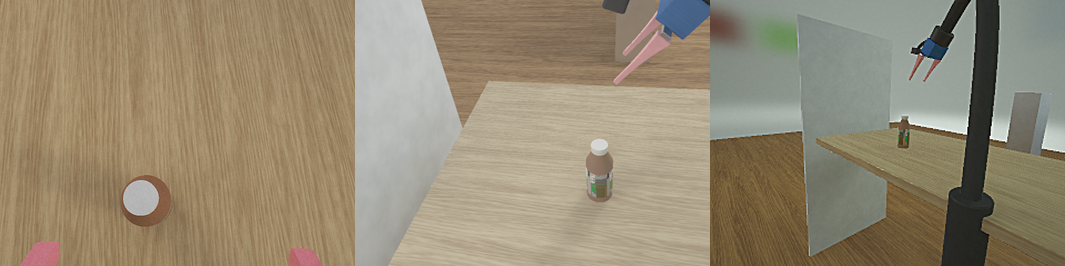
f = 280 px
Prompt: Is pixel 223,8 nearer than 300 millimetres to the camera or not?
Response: no

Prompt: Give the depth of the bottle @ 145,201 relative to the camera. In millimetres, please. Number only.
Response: 238

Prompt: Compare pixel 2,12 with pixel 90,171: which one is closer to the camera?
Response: pixel 90,171

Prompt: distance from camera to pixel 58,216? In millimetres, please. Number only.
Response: 365

